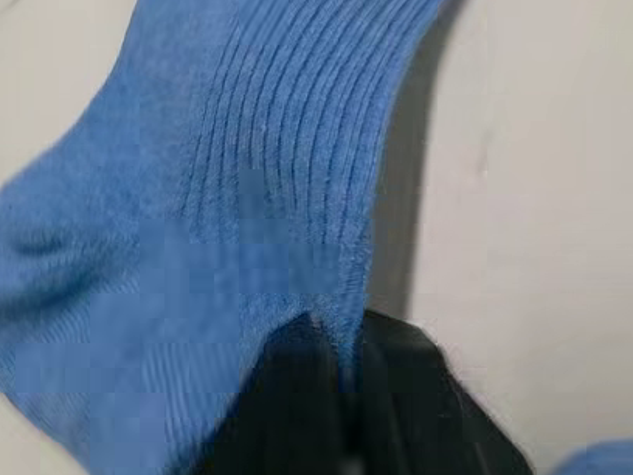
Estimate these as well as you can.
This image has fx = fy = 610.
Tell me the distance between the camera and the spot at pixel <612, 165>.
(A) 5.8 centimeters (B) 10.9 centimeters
B
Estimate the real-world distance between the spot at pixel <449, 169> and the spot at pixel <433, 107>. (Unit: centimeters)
1.3 centimeters
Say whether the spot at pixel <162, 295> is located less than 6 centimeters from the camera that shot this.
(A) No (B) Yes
A
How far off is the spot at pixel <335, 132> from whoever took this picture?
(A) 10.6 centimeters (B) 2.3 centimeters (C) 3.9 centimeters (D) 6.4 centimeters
A
